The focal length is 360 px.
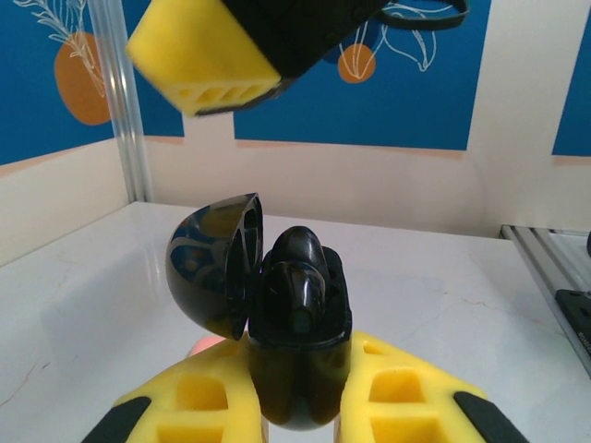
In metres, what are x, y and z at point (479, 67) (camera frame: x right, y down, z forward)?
(0.277, -0.230, 0.545)

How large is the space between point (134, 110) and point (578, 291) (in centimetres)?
79.7

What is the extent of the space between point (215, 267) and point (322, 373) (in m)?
0.027

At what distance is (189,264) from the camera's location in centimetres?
6.3

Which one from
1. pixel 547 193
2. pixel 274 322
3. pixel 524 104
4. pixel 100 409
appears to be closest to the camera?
pixel 274 322

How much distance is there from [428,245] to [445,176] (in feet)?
0.452

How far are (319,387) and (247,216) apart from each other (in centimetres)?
4.0

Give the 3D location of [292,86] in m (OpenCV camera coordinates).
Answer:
(-0.007, -0.233, 0.634)

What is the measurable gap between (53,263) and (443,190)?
2.044 feet

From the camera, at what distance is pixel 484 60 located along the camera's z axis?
1.771 ft

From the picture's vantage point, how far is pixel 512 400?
29.5cm

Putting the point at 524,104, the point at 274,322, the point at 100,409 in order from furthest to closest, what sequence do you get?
the point at 524,104 > the point at 100,409 > the point at 274,322

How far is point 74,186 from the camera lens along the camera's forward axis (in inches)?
25.50

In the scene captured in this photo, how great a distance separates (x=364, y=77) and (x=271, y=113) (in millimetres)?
175

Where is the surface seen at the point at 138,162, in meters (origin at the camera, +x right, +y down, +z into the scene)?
(-0.335, -0.120, 0.764)

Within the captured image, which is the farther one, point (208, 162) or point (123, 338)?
point (208, 162)

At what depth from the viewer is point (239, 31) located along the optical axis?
13.7cm

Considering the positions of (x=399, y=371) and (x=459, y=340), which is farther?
(x=459, y=340)

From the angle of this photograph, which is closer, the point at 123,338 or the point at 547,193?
the point at 123,338

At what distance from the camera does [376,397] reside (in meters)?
0.068

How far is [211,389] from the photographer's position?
0.225 ft

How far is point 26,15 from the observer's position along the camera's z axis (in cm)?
54.6

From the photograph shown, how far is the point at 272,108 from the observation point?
65.9 centimetres
